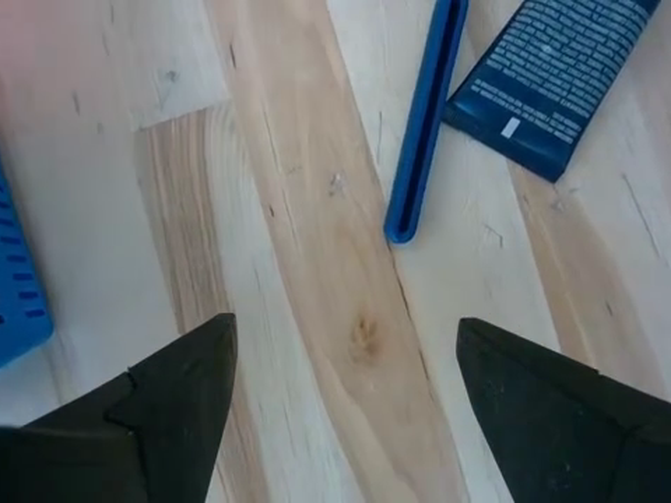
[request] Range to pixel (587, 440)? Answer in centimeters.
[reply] ~6.7cm
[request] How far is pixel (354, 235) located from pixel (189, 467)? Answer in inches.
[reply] ~4.3in
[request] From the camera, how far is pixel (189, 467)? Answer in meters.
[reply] ~0.075m
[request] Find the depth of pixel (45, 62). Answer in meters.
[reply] ~0.176m
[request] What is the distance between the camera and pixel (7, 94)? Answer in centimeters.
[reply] ~17.5cm
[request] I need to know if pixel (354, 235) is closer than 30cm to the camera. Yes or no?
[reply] yes
